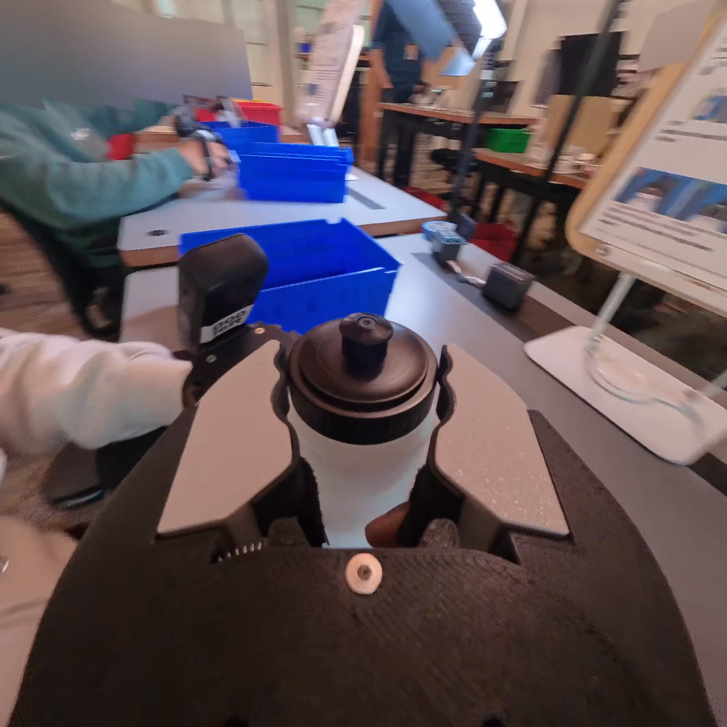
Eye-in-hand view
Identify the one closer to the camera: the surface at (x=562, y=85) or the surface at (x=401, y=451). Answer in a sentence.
Comparing the surface at (x=562, y=85) and the surface at (x=401, y=451), the smaller distance from the camera belongs to the surface at (x=401, y=451).
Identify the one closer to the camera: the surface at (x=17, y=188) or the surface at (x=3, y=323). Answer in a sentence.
Comparing the surface at (x=17, y=188) and the surface at (x=3, y=323), the smaller distance from the camera belongs to the surface at (x=17, y=188).
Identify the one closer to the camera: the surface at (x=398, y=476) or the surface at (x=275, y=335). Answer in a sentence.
Comparing the surface at (x=398, y=476) and the surface at (x=275, y=335), the smaller distance from the camera belongs to the surface at (x=275, y=335).
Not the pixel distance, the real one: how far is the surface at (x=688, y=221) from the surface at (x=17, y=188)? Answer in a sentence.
The segment joining the surface at (x=688, y=221) and the surface at (x=17, y=188) has a length of 111.4 cm.
